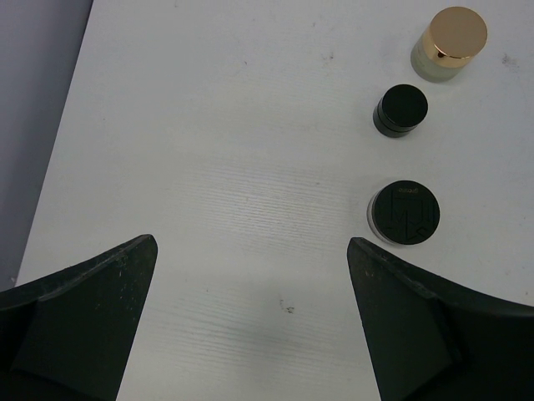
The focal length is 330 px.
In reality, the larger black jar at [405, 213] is 6 cm wide.
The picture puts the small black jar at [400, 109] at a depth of 31 cm.
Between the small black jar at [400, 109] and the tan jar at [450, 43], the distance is 8 cm.
